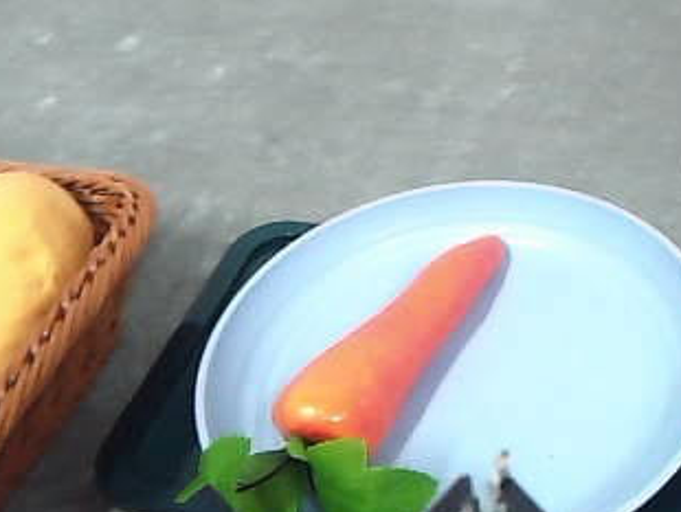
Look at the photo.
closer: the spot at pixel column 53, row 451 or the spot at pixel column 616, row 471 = spot at pixel column 616, row 471
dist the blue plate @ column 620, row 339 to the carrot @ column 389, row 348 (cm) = 9
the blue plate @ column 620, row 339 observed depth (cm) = 38
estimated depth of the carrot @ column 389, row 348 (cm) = 37
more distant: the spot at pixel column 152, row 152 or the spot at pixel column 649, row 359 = spot at pixel column 152, row 152
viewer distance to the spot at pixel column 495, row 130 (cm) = 53
